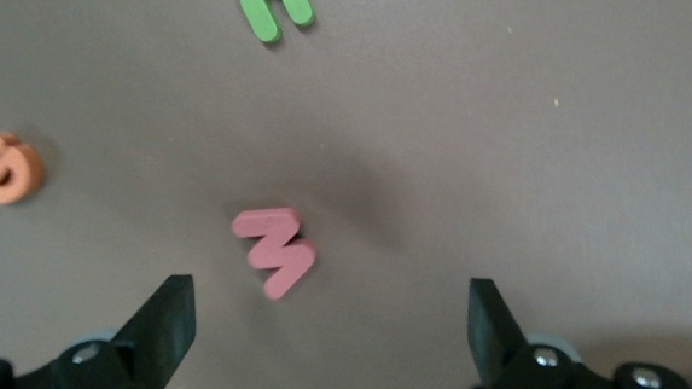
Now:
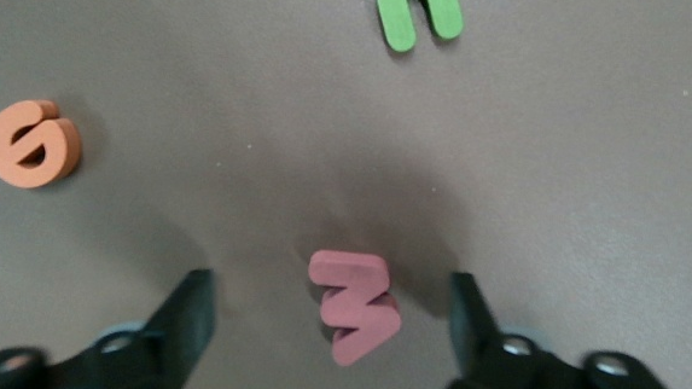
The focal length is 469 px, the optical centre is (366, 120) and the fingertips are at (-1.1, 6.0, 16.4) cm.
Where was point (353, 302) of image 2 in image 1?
[272, 247]
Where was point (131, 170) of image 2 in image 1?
[84, 175]
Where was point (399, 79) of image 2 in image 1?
[276, 63]
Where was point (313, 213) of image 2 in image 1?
[232, 182]
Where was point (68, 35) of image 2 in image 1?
[13, 78]
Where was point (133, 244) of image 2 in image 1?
[98, 234]
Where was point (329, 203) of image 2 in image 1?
[243, 172]
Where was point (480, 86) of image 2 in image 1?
[341, 57]
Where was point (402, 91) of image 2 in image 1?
[281, 72]
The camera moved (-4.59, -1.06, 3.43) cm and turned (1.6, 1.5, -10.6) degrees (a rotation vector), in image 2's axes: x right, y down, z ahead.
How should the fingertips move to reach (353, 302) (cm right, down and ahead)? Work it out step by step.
Same point in image 1: (272, 247)
Lens distortion: small
With the camera's turn undone = (272, 247) rotated by (-1.6, -1.5, 10.6) degrees = (235, 241)
Shift in x = 235 - 353 = -118 px
Pixels from centre = 235 - 366 = -131 px
Depth = (focal length * move right - pixels from centre * move ahead) / shift = (469 * (-4.59) - (-131) * 3.43) / (-118) = (-2152.71 - (-449.33)) / (-118) = -1703.38 / (-118) = 14.4 cm
Right of the camera = (x - centre x) * depth / focal length = (353 - 366) * 14.4 / 469 = -0.4 cm
Down from the camera = (y - centre y) * depth / focal length = (302 - 120) * 14.4 / 469 = 5.6 cm
From the fingertips = (right, down, depth) - fingertips = (-0.4, 5.6, 14.4) - (-1.1, 6.0, 16.4) = (0.7, -0.4, -2.0) cm
Between the fingers? yes
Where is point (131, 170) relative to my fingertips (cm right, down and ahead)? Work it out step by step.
Same point in image 1: (84, 175)
Lens distortion: small
With the camera's turn undone = (84, 175) rotated by (-1.6, -1.5, 10.6) degrees = (60, 134)
Shift in x = 60 - 131 = -71 px
Pixels from centre = 60 - 366 = -306 px
Depth = (focal length * move right - pixels from centre * move ahead) / shift = (469 * (-4.59) - (-306) * 3.43) / (-71) = (-2152.71 - (-1049.58)) / (-71) = -1103.13 / (-71) = 15.5 cm
Right of the camera = (x - centre x) * depth / focal length = (131 - 366) * 15.5 / 469 = -7.8 cm
Down from the camera = (y - centre y) * depth / focal length = (170 - 120) * 15.5 / 469 = 1.7 cm
From the fingertips = (right, down, depth) - fingertips = (-7.8, 1.7, 15.5) - (-1.1, 6.0, 16.4) = (-6.7, -4.3, -0.9) cm
Between the fingers? no
